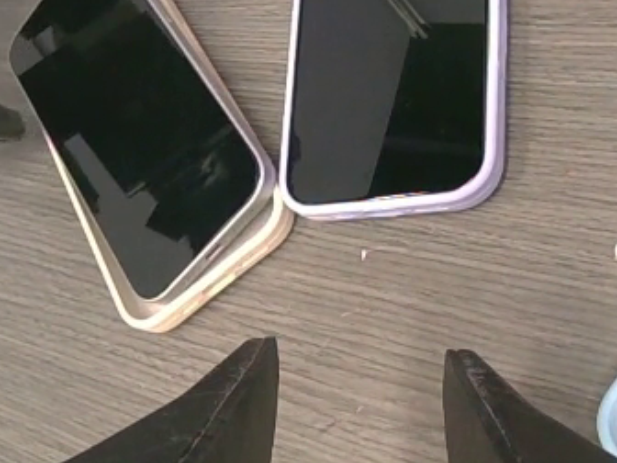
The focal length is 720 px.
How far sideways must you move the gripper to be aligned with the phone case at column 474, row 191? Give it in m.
Something like 0.03 meters to the right.

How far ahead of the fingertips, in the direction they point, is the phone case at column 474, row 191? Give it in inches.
Approx. 3 inches.

